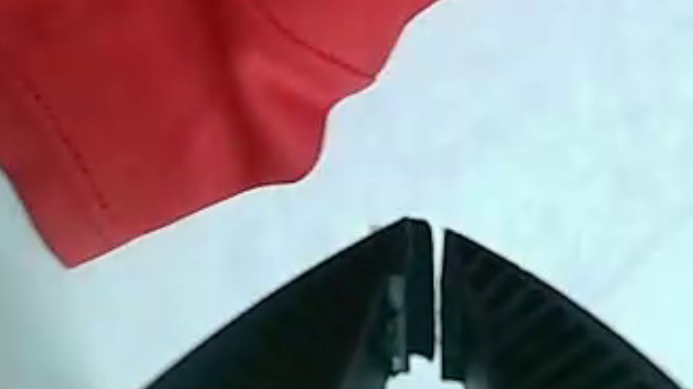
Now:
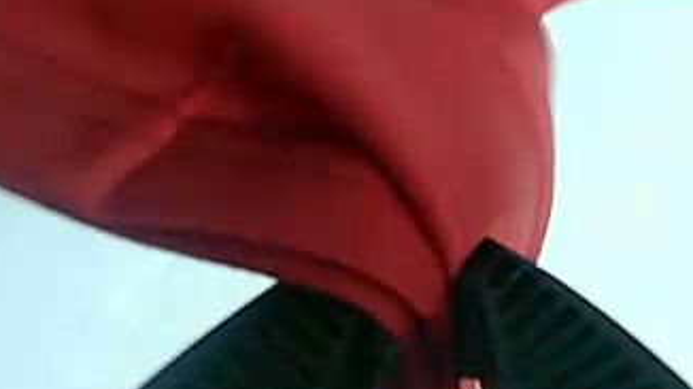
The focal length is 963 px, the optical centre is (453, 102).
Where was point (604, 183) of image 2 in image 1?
out of view
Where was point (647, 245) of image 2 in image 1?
out of view
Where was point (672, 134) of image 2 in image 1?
out of view
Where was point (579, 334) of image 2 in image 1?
on the gripper
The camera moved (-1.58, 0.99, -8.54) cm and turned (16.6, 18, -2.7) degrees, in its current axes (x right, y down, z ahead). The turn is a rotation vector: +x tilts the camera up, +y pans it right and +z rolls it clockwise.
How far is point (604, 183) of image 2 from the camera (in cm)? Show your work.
Same point in image 1: out of view, so can't triangulate
Estimated depth ≈ 31.0 cm
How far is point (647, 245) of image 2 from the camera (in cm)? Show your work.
Same point in image 1: out of view, so can't triangulate
Estimated depth ≈ 31.8 cm
